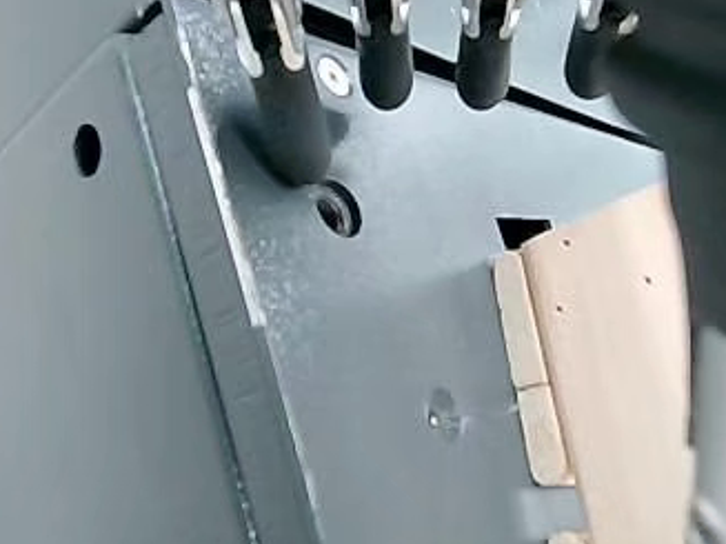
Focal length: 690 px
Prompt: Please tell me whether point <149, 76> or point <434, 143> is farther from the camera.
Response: Point <434, 143>

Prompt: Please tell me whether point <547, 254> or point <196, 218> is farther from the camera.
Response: Point <547, 254>

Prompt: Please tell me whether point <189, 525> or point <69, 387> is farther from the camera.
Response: Point <69, 387>

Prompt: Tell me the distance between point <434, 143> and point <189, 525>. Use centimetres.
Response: 11.9 cm

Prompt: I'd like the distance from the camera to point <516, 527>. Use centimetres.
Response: 16.7 cm

